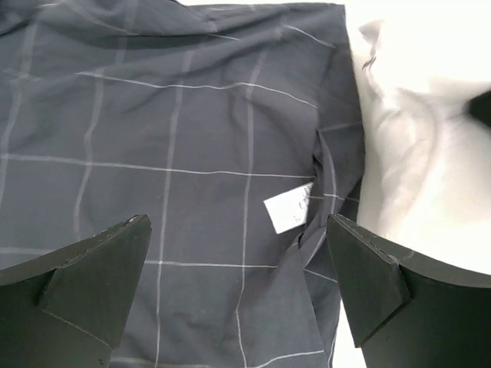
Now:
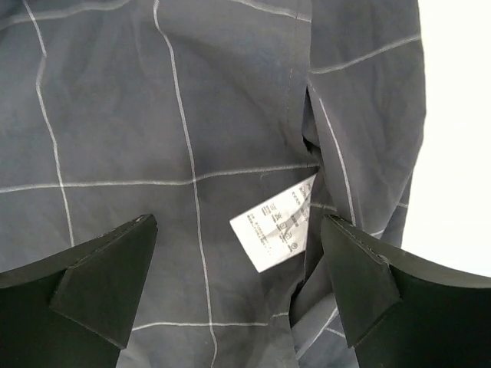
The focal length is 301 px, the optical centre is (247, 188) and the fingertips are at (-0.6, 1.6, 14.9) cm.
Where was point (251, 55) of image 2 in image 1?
[291, 116]
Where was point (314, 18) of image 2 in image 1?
[319, 108]
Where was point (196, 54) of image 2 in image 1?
[263, 113]
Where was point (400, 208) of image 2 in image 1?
[351, 201]
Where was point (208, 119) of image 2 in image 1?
[263, 146]
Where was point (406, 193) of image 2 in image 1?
[358, 195]
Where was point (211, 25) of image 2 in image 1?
[275, 101]
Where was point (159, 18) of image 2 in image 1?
[251, 95]
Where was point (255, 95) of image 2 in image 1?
[291, 134]
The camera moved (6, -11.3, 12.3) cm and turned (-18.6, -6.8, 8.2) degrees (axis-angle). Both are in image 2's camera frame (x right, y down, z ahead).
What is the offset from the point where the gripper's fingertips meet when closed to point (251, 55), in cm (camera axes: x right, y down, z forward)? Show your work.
Match in image 1: (291, 116)
Lens distortion: small
Without the rotation = (291, 116) rotated by (18.6, 6.8, -8.2) degrees = (318, -14)
Shift in y = -14 − 55 = -69 px
Pixels from centre = -14 − 188 = -202 px
Depth = (focal length × move down − pixels from centre × move ahead) ÷ shift = (301 × (-11.3) − (-202) × 12.3) ÷ (-69) = (-3401.3 − (-2484.6)) ÷ (-69) = -916.7 ÷ (-69) = 13.3 cm
Right of the camera = (x − centre x) × depth ÷ focal length = (251 − 247) × 13.3 ÷ 301 = 0.2 cm
Down from the camera = (y − centre y) × depth ÷ focal length = (55 − 188) × 13.3 ÷ 301 = -5.9 cm
Offset = (right, down, depth) − fingertips = (0.2, -5.9, 13.3) − (-0.6, 1.6, 14.9) = (0.8, -7.5, -1.6) cm
Is that point where the fingertips would close? no
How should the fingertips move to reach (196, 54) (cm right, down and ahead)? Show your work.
Match in image 1: (263, 113)
Lens distortion: small
Without the rotation = (263, 113) rotated by (18.6, 6.8, -8.2) degrees = (284, -11)
Shift in x = 284 − 196 = 88 px
Pixels from centre = 284 − 247 = 37 px
Depth = (focal length × move right − pixels from centre × move ahead) ÷ shift = (301 × 6 − 37 × 12.3) ÷ 88 = (1806 − 455.1) ÷ 88 = 1350.9 ÷ 88 = 15.4 cm
Right of the camera = (x − centre x) × depth ÷ focal length = (196 − 247) × 15.4 ÷ 301 = -2.6 cm
Down from the camera = (y − centre y) × depth ÷ focal length = (54 − 188) × 15.4 ÷ 301 = -6.9 cm
Offset = (right, down, depth) − fingertips = (-2.6, -6.9, 15.4) − (-0.6, 1.6, 14.9) = (-2.0, -8.5, 0.5) cm
Is that point where the fingertips would close? no
